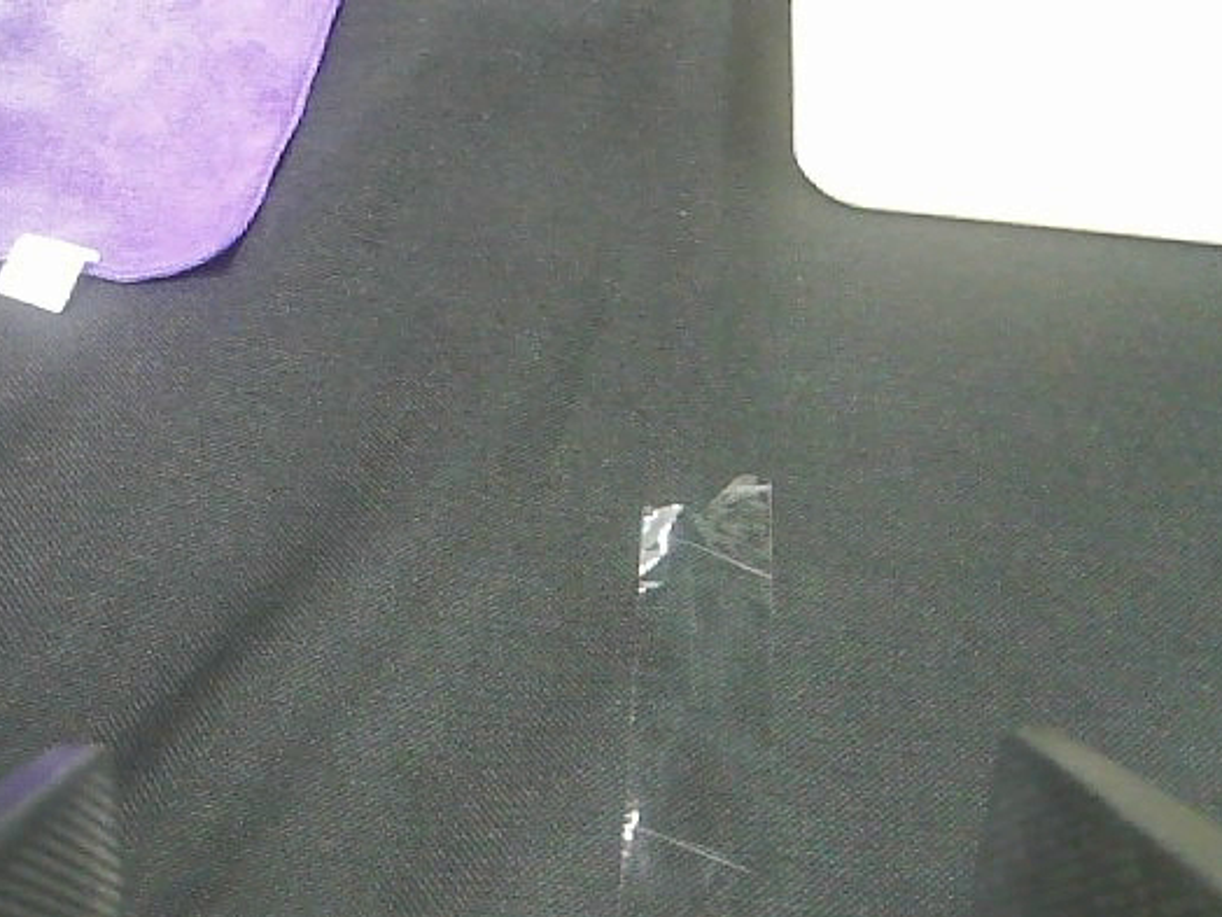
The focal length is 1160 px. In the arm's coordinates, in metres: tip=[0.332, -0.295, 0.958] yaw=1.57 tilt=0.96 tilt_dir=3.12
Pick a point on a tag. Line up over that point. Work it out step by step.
Tag: at (40, 269)
Spot straight below the gripper: below the image
Offset right in the image ≈ -0.177 m
Offset up in the image ≈ 0.290 m
Image right, in the arm's axes = (cos(yaw), sin(yaw)) = (cos(1.57), sin(1.57)) = (0.001, 1.000)
Image up, in the arm's axes = (-sin(yaw), cos(yaw)) = (-1.000, 0.001)
Move = offset right × image right + offset up × image up = -0.177 × (0.001, 1.000) + 0.290 × (-1.000, 0.001) = (-0.290, -0.177) m
Target = tip + move = (0.332, -0.295) + (-0.290, -0.177) = (0.042, -0.472) m
Distance to move = √((-0.290)² + (-0.177)²) = 0.340 m
Lined up before the move (within 0.02 m)? 0.340 ≥ 0.02, so no
